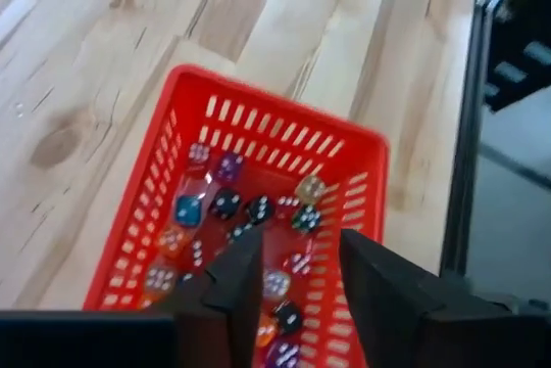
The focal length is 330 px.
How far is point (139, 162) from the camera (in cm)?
13.3
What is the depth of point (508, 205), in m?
1.460
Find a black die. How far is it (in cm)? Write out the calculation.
Position in the image: (224, 204)
Opposite edges: (219, 216), (233, 189)
Apparent span = √((233 − 219)² + (216 − 189)²) = 30 px
Real span ≈ 1.7 cm
Distance = focal length × real span / apparent span = 330 × 1.7 / 30 = 18.7 cm
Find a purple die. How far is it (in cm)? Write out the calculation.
Position in the image: (228, 173)
Opposite edges: (224, 181), (235, 154)
Apparent span = √((235 − 224)² + (181 − 154)²) = 29 px
Real span ≈ 1.7 cm
Distance = focal length × real span / apparent span = 330 × 1.7 / 29 = 19.3 cm
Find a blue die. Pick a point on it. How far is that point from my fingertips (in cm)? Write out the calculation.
Where the fingertips would meet: pixel (300, 244), depth ≈ 11.0 cm
Blue die: pixel (189, 203), depth ≈ 17.8 cm
Ahead = object depth − fingertip depth = 17.8 − 11.0 = 6.8 cm
Right of the fingertips ≈ -5.3 cm
Down from the fingertips ≈ -1.0 cm
Distance = √(ahead² + right² + down²) = √(6.8² + (-5.3)² + (-1.0)²) = 8.7 cm
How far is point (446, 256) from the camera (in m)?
0.235
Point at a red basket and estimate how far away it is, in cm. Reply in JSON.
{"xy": [295, 142], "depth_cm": 18.3}
